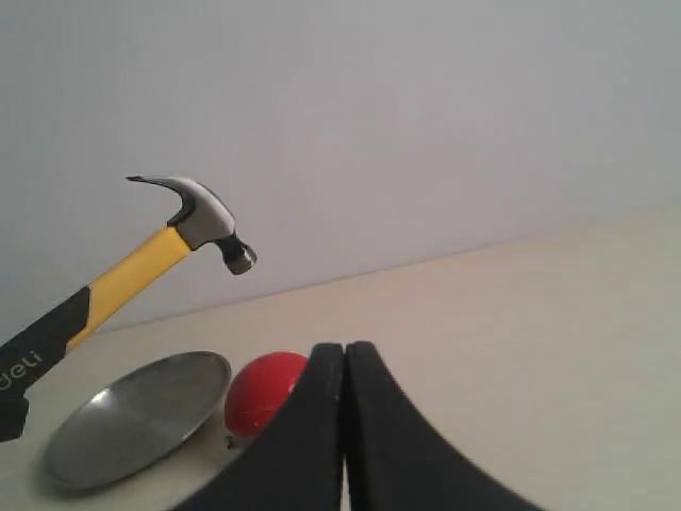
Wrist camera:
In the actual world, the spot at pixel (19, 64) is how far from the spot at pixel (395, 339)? Just about 60.9 cm.
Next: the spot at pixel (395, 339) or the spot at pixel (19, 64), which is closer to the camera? The spot at pixel (395, 339), I think.
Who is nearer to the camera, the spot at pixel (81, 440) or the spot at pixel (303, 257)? The spot at pixel (81, 440), it seems.
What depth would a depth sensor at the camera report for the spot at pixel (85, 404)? Close to 64.0 cm.
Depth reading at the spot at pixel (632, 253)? 57.6 cm or so.
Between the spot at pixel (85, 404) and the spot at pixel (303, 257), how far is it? Somewhere around 33.0 cm.
